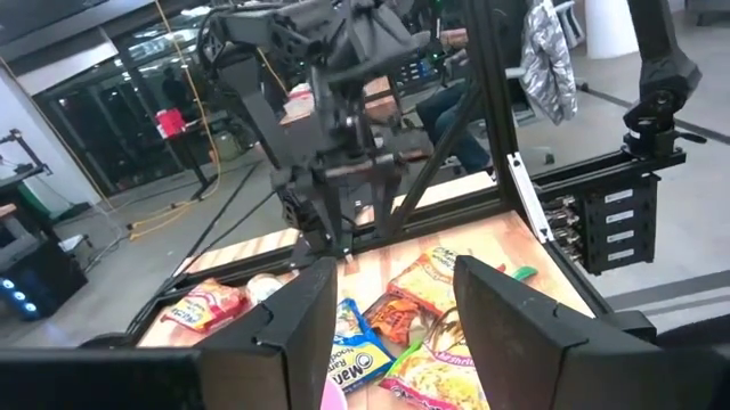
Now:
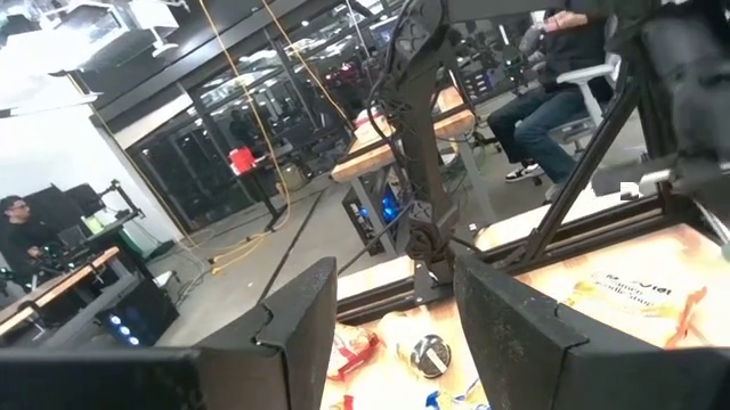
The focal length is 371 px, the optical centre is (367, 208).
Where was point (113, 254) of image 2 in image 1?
[8, 212]
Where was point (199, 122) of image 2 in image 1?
[126, 76]
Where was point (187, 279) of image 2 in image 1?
[101, 244]
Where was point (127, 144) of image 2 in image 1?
[34, 90]
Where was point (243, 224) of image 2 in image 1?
[169, 191]
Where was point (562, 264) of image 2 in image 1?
[417, 240]
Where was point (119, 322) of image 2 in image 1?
[12, 287]
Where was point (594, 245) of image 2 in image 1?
[444, 225]
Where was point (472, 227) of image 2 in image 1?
[358, 203]
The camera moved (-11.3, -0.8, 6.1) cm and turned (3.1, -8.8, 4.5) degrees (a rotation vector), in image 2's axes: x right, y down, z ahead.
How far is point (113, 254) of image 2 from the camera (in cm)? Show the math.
In image 1: (8, 212)
Lens distortion: small
Without the rotation = (8, 212) rotated by (-3.1, 8.8, -4.5) degrees = (106, 253)
Disparity in x = 106 - 113 = -7 px, too small to triangulate
Estimated depth ≈ 346.9 cm
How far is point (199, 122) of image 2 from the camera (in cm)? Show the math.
In image 1: (126, 76)
Lens distortion: small
Without the rotation = (126, 76) rotated by (-3.1, 8.8, -4.5) degrees = (195, 123)
Disparity in x = 195 - 199 = -4 px, too small to triangulate
Estimated depth ≈ 452.7 cm
